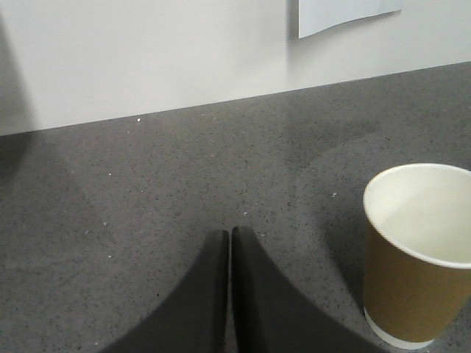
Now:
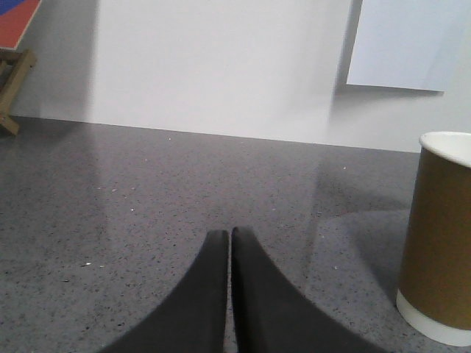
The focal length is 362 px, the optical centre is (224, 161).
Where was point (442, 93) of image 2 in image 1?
[399, 11]
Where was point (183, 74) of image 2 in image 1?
[121, 58]
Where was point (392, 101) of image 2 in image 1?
[349, 33]
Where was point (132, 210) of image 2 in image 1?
[110, 260]
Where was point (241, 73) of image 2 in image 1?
[183, 42]
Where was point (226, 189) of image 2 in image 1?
[196, 198]
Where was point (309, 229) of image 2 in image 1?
[281, 237]
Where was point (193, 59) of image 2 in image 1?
[127, 39]
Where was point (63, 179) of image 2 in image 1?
[34, 230]
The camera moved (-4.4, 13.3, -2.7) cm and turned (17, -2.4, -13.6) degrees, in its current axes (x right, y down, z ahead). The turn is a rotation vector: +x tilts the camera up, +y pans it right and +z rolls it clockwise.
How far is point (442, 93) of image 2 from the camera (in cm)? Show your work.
Match in image 1: (399, 11)
Lens distortion: small
With the camera's turn undone = (399, 11) rotated by (-17, 2.4, 13.6) degrees = (424, 168)
Disparity in y = 168 - 93 = 75 px
Pixels from centre = 168 - 161 = 7 px
Depth = (focal length * move down - pixels from centre * move ahead) / disparity = (362 * 13.3 - 7 * (-2.7)) / 75 = (4814.6 - (-18.9)) / 75 = 4833.5 / 75 = 64.4 cm
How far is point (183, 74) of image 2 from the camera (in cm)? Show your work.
Match in image 1: (121, 58)
Lens distortion: small
With the camera's turn undone = (121, 58) rotated by (-17, 2.4, 13.6) degrees = (155, 149)
Disparity in y = 149 - 74 = 75 px
Pixels from centre = 149 - 161 = -12 px
Depth = (focal length * move down - pixels from centre * move ahead) / disparity = (362 * 13.3 - (-12) * (-2.7)) / 75 = (4814.6 - 32.4) / 75 = 4782.2 / 75 = 63.8 cm
